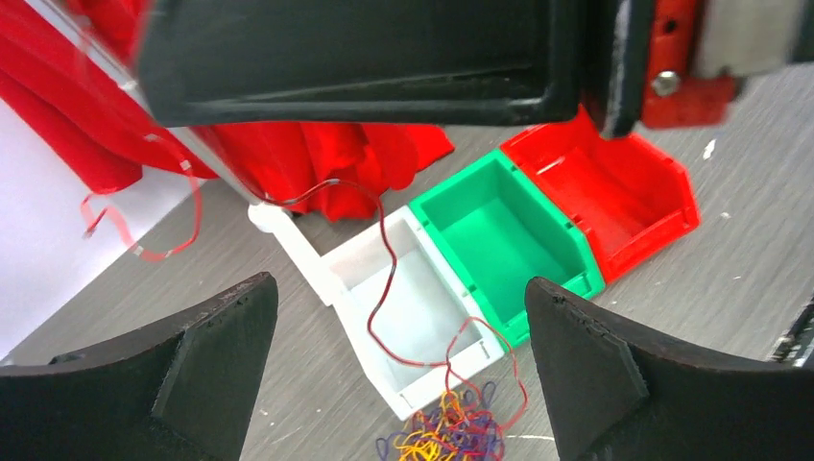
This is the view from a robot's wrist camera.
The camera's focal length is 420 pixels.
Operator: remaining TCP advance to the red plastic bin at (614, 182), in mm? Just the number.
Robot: 279
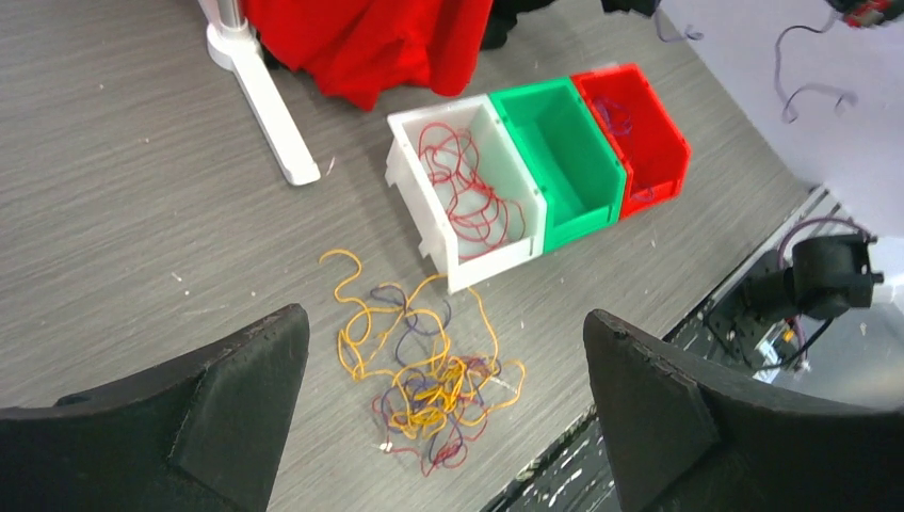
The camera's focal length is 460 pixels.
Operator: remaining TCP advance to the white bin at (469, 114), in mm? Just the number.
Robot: 364
